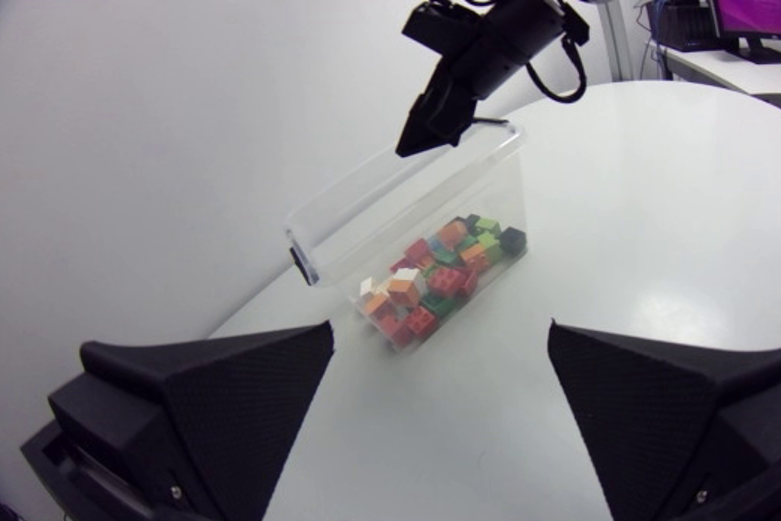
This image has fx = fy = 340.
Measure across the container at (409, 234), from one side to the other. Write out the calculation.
Physical size ≈ 23.4 cm
Opposite edges: (379, 155), (475, 294)
Apparent size = sqrt((475 - 379)^2 + (294 - 155)^2) = 169 px
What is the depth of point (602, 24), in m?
0.77
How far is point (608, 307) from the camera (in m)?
0.35
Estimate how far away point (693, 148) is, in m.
0.49
